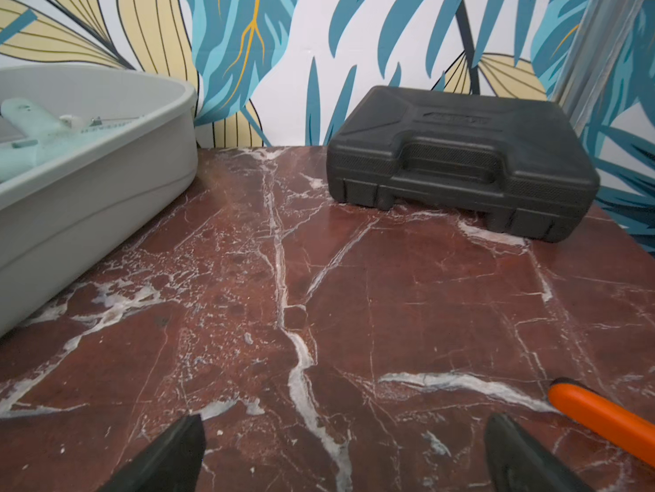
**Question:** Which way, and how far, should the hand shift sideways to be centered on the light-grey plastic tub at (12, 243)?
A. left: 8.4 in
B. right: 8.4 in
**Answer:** A.

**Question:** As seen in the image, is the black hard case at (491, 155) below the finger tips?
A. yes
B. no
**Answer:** B.

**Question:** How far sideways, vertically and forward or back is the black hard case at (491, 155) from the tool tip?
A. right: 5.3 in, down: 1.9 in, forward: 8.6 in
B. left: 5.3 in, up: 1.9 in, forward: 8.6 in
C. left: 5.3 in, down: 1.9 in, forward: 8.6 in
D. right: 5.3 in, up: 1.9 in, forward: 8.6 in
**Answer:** D.

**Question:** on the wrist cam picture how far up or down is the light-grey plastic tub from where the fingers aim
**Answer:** Up: 0.5 in.

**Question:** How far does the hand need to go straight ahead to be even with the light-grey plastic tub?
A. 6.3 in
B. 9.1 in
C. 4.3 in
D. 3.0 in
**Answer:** C.

